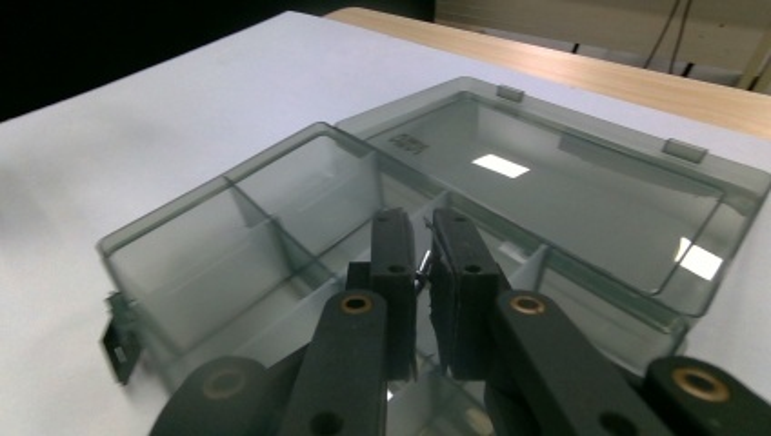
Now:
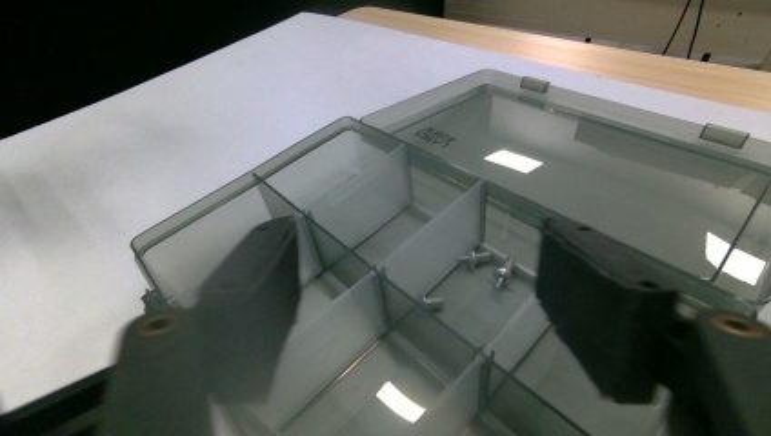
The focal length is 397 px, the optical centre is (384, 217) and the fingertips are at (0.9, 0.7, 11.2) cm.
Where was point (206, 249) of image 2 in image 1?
[177, 251]
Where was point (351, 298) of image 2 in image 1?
[312, 303]
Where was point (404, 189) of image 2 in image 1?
[375, 195]
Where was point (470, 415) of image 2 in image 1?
[424, 418]
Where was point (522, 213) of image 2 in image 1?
[486, 224]
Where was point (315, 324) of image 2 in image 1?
[277, 326]
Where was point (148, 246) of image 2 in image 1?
[116, 247]
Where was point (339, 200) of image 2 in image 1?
[307, 206]
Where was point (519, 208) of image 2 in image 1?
[482, 219]
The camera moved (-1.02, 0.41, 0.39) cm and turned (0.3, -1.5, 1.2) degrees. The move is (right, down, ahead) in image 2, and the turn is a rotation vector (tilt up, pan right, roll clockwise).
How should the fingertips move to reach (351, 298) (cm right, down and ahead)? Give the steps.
In image 1: (312, 303)
Lens distortion: small
With the camera's turn undone = (312, 303) rotated by (-0.3, 1.5, -1.2) degrees = (324, 306)
Shift in x = 324 - 351 = -27 px
Pixels from centre = 324 - 384 = -60 px
Depth = (focal length * move right - pixels from centre * move ahead) / shift = (397 * (-1.02) - (-60) * 0.39) / (-27) = (-404.94 - (-23.4)) / (-27) = -381.54 / (-27) = 14.1 cm
Right of the camera = (x - centre x) * depth / focal length = (351 - 384) * 14.1 / 397 = -1.2 cm
Down from the camera = (y - centre y) * depth / focal length = (298 - 217) * 14.1 / 397 = 2.9 cm
Offset = (right, down, depth) - fingertips = (-1.2, 2.9, 14.1) - (0.9, 0.7, 11.2) = (-2.1, 2.2, 2.9) cm
Between the fingers? no
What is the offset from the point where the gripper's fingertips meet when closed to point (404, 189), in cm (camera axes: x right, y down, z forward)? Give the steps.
In image 1: (375, 195)
Lens distortion: small
With the camera's turn undone = (375, 195) rotated by (-0.3, 1.5, -1.2) degrees = (385, 197)
Shift in x = 385 - 404 = -19 px
Pixels from centre = 385 - 384 = 1 px
Depth = (focal length * move right - pixels from centre * move ahead) / shift = (397 * (-1.02) - 1 * 0.39) / (-19) = (-404.94 - 0.39) / (-19) = -405.33 / (-19) = 21.3 cm
Right of the camera = (x - centre x) * depth / focal length = (404 - 384) * 21.3 / 397 = 1.1 cm
Down from the camera = (y - centre y) * depth / focal length = (189 - 217) * 21.3 / 397 = -1.5 cm
Offset = (right, down, depth) - fingertips = (1.1, -1.5, 21.3) - (0.9, 0.7, 11.2) = (0.2, -2.2, 10.1) cm
Between the fingers? no
